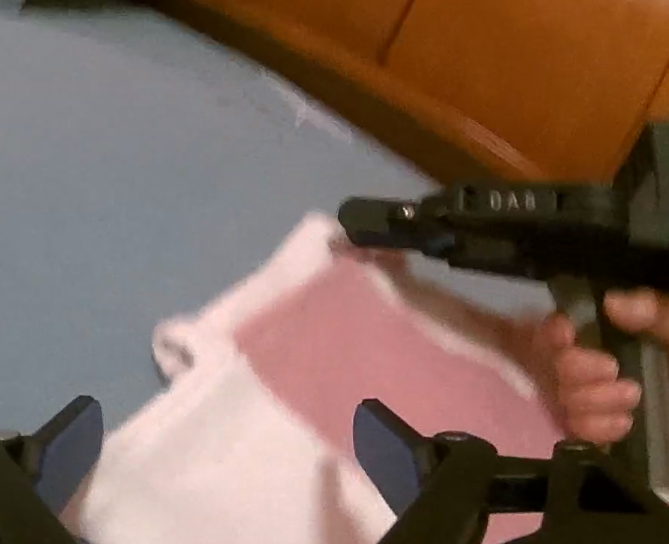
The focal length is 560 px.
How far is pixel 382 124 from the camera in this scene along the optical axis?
553 mm

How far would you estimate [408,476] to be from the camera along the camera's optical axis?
0.366 ft

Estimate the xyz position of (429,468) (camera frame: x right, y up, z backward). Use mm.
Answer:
(19, -37, -102)

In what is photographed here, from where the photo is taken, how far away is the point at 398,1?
53.1 cm

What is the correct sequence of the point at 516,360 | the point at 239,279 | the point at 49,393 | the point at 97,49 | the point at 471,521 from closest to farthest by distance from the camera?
the point at 471,521 → the point at 49,393 → the point at 239,279 → the point at 516,360 → the point at 97,49

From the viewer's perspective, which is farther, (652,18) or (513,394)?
(652,18)

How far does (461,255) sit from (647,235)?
10.9 cm

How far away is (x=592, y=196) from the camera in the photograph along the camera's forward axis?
0.760 feet

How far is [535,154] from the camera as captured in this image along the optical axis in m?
0.520

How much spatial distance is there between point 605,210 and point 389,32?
0.386 metres

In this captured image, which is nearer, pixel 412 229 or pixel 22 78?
pixel 412 229

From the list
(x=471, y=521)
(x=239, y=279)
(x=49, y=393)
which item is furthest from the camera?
(x=239, y=279)

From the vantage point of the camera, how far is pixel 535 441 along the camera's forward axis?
25.1 cm

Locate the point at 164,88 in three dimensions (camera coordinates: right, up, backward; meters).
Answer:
(-0.129, 0.145, -0.409)

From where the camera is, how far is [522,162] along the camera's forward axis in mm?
519

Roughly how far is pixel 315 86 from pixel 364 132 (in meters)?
0.071

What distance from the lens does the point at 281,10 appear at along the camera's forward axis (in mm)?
571

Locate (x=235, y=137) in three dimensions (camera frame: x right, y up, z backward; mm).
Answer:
(-69, 96, -390)

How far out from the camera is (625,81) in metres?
0.476

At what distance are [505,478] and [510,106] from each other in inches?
19.31

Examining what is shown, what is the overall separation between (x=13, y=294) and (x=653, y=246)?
0.267m

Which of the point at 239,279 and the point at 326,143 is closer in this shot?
the point at 239,279

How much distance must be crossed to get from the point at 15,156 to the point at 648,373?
0.330m
